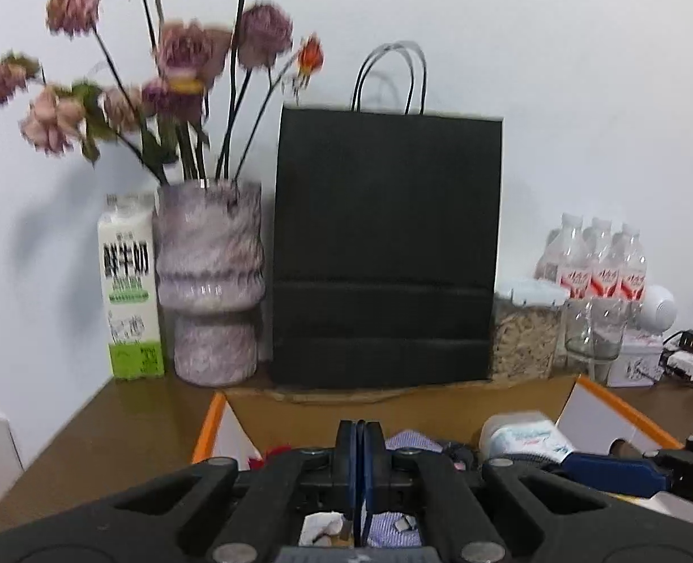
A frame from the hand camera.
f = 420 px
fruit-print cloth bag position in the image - no fruit-print cloth bag in this image
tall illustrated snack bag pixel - no tall illustrated snack bag visible
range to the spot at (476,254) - 18.2 inches
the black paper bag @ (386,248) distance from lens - 18.3 inches
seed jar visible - YES
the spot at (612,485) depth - 5.7 inches
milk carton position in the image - (132,293)
